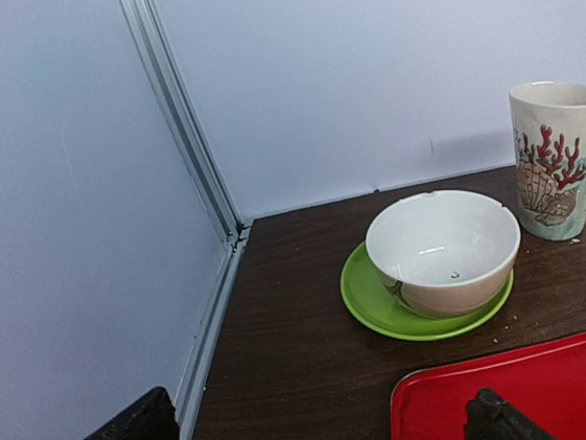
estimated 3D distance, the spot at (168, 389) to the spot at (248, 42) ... 40.5 centimeters
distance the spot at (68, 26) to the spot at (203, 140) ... 24.7 centimeters
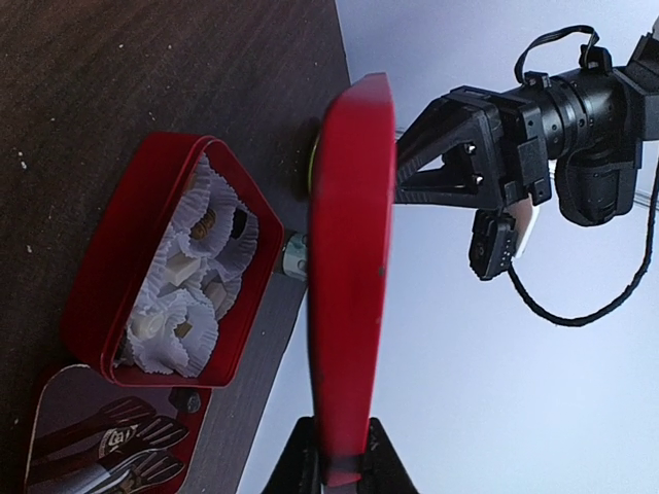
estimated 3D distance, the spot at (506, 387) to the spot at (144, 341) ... 63.7 centimeters
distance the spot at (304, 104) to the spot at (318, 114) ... 6.3 centimeters
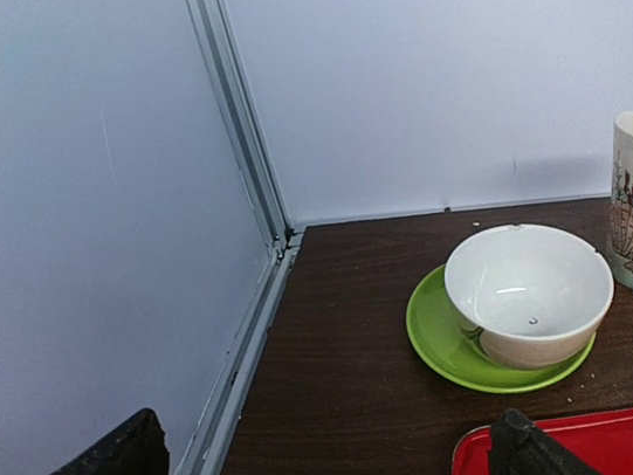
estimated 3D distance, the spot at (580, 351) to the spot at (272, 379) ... 23.4 centimeters
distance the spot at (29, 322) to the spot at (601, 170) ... 58.8 centimeters
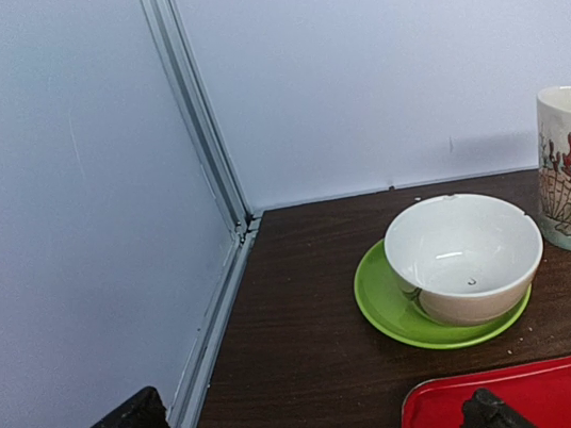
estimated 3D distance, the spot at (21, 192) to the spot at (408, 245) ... 28.6 centimeters
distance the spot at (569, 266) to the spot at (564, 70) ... 27.9 centimeters
